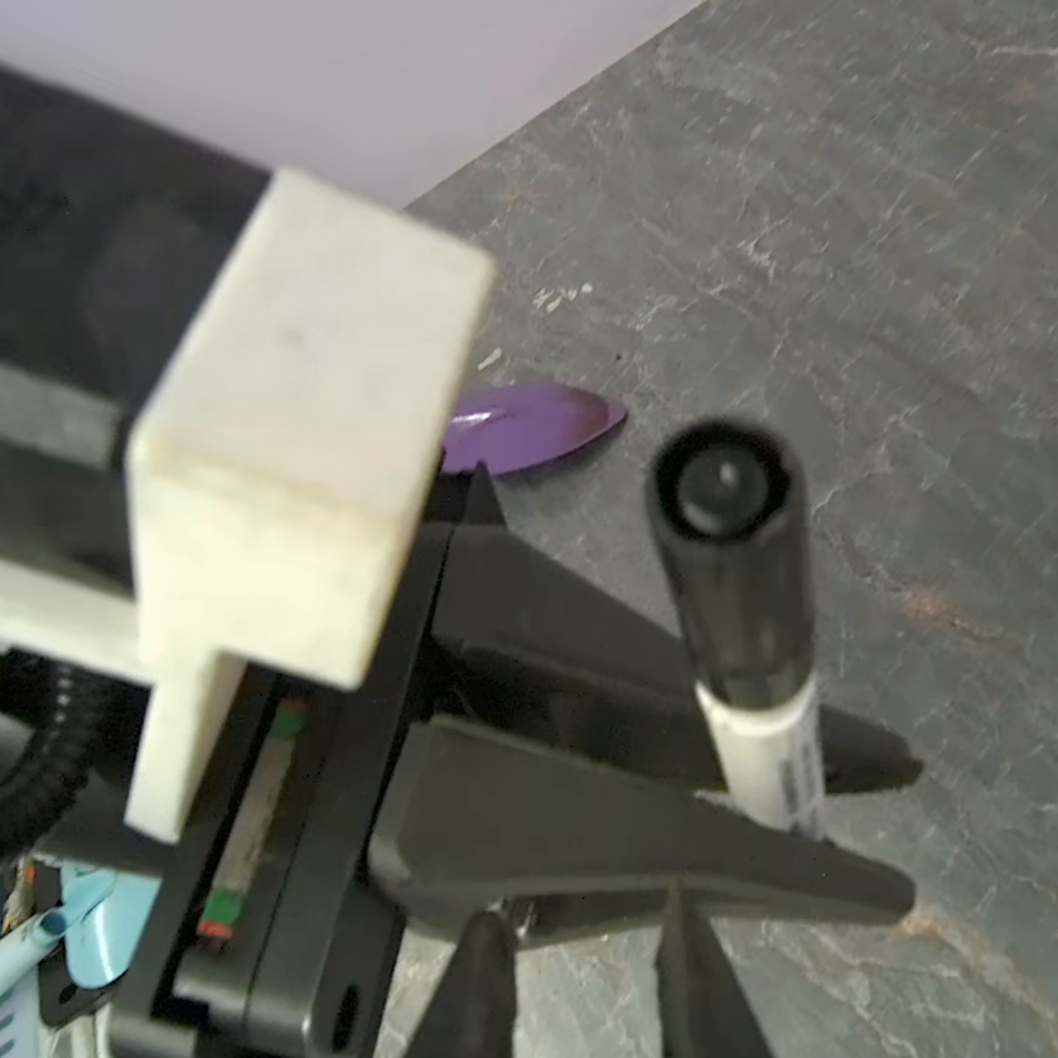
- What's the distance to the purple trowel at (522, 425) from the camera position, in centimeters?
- Looks like 44.1 centimeters.
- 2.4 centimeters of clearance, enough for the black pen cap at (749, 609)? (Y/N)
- Y.
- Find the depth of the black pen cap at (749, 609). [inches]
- Around 3.2 inches.
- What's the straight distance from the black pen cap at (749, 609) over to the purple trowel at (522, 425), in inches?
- Looks like 14.4 inches.
